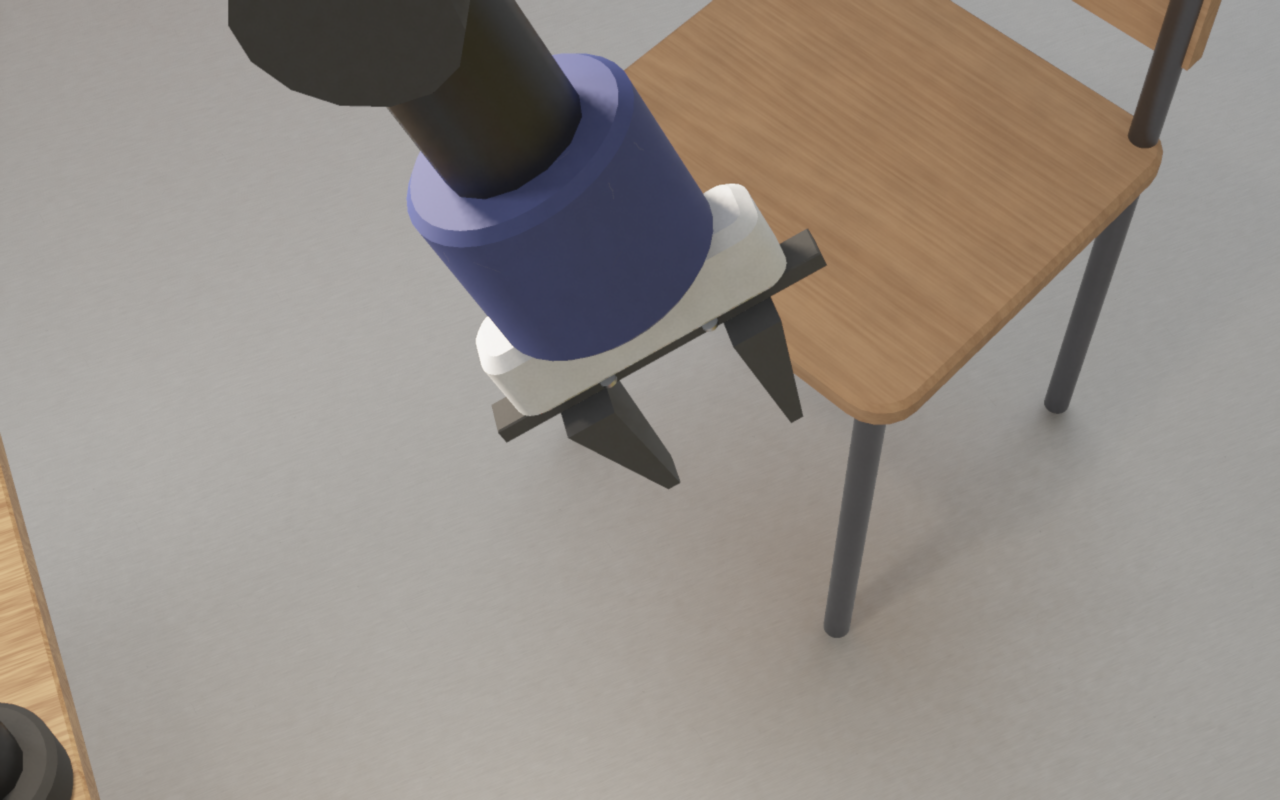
Who's closer to the camera, the spot at pixel x=522, y=423 or the spot at pixel x=43, y=795?
spot at pixel x=522, y=423
Tell me the distance from the camera to the spot at pixel x=325, y=395. Give it in mm. No need to be exact. Just the number.
2070
Which is farther out, the spot at pixel x=496, y=73 or the spot at pixel x=125, y=141?
spot at pixel x=125, y=141
